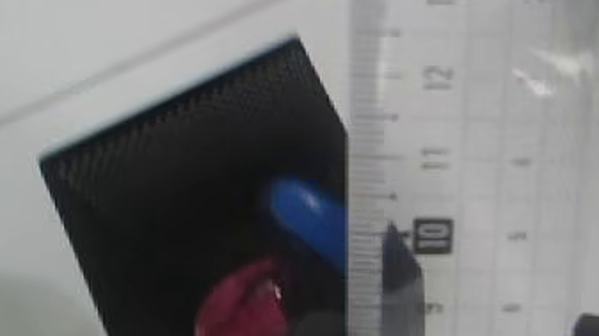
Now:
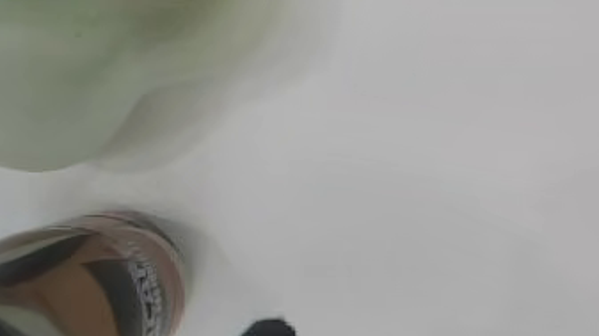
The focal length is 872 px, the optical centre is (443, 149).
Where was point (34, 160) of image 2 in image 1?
out of view
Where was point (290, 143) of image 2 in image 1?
out of view
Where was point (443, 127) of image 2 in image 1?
out of view
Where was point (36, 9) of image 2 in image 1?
out of view
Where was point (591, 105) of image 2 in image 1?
out of view
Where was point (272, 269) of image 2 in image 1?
out of view
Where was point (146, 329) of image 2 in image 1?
out of view
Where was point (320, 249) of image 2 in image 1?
out of view
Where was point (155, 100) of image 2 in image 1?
out of view
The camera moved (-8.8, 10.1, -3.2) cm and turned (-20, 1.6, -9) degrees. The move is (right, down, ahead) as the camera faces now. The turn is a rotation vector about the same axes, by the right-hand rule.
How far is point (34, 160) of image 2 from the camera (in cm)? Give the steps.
Match in image 1: out of view, so can't triangulate
Depth ≈ 30.2 cm
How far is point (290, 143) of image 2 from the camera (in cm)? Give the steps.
Match in image 1: out of view, so can't triangulate
Depth ≈ 33.8 cm
